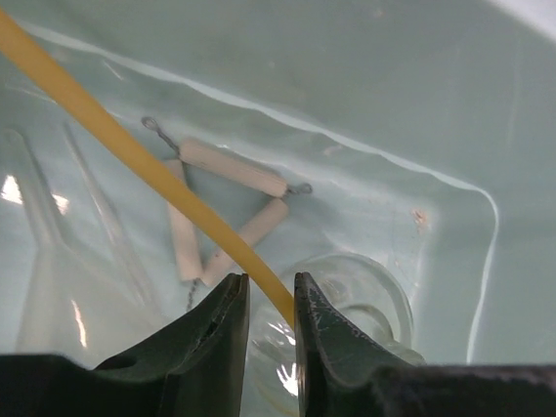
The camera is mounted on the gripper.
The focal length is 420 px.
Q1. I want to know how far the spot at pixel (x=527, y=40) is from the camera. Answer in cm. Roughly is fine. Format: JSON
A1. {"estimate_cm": 9}

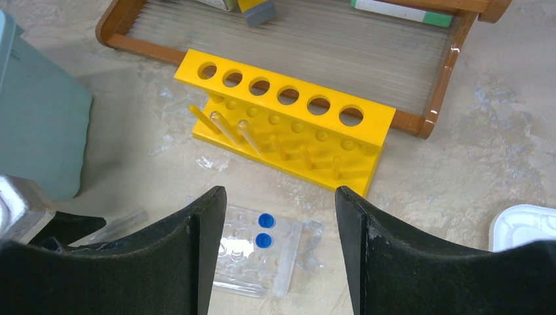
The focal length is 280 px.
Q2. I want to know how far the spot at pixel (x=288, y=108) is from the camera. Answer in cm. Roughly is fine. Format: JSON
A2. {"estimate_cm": 27}

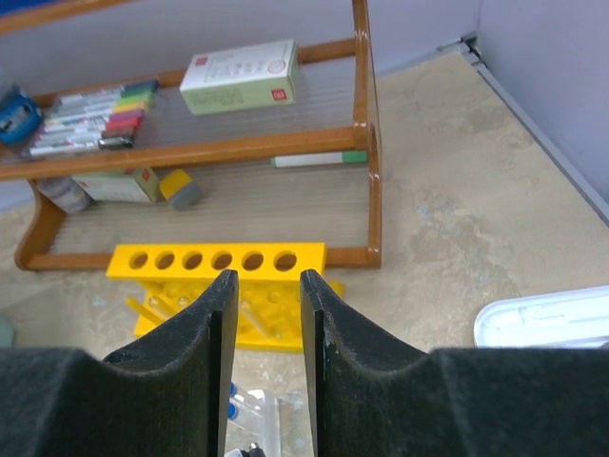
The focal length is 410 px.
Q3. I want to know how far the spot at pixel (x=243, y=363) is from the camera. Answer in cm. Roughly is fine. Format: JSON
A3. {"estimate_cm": 42}

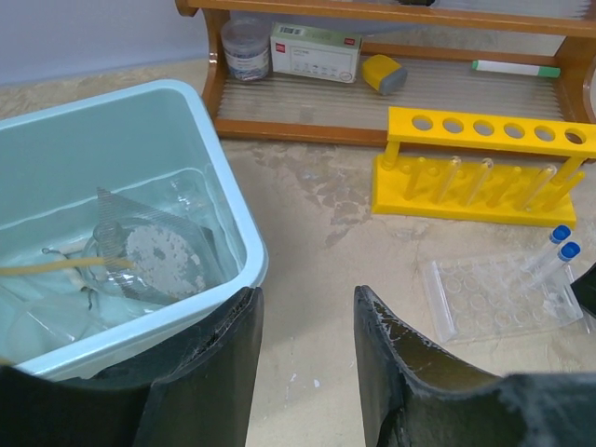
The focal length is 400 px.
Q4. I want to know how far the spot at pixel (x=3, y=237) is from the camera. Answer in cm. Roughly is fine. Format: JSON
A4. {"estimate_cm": 41}

